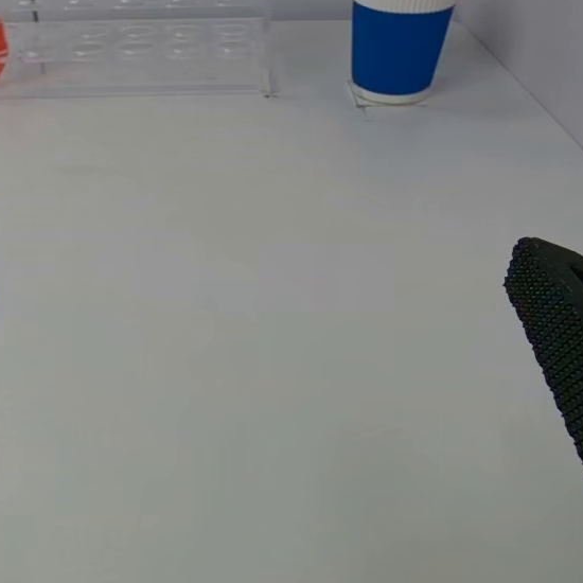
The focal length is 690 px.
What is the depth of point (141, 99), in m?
0.518
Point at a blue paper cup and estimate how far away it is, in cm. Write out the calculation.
Location: (400, 3)
Endpoints: (352, 25), (447, 27)
Size in the image = sqrt((447 - 352)^2 + (27 - 25)^2) = 95 px
Real size: about 6.4 cm
Depth = focal length * real size / size in the image = 690 * 6.4 / 95 = 46.5 cm
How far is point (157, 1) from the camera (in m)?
0.659
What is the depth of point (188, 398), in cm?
28.7
